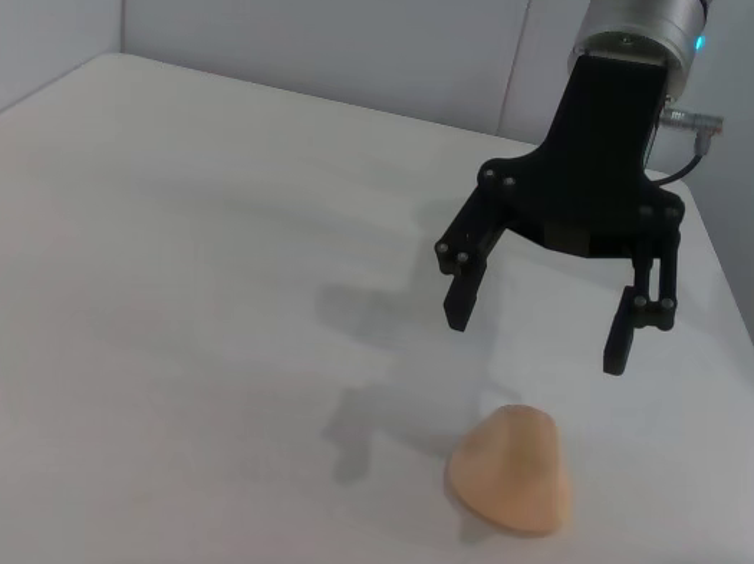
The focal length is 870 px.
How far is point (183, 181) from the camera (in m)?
0.645
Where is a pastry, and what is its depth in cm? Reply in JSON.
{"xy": [516, 467], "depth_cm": 41.7}
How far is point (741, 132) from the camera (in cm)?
83.5
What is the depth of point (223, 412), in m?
0.436
